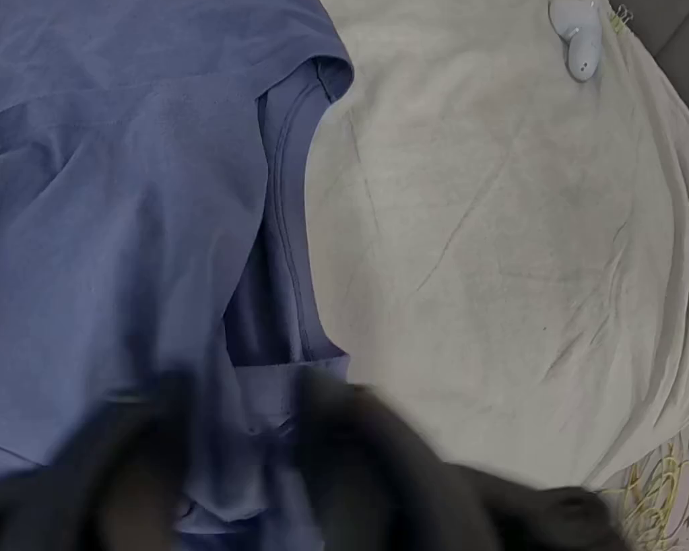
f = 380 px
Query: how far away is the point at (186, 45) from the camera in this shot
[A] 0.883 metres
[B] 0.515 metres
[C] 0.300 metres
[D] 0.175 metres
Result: D
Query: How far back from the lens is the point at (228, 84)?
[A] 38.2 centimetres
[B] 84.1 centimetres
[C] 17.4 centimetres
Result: C
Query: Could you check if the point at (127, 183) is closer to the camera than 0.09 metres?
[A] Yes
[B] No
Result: B
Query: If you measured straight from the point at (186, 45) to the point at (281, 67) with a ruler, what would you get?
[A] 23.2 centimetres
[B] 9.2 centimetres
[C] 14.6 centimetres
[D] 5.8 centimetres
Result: D
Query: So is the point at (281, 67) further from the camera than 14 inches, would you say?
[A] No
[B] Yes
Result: A
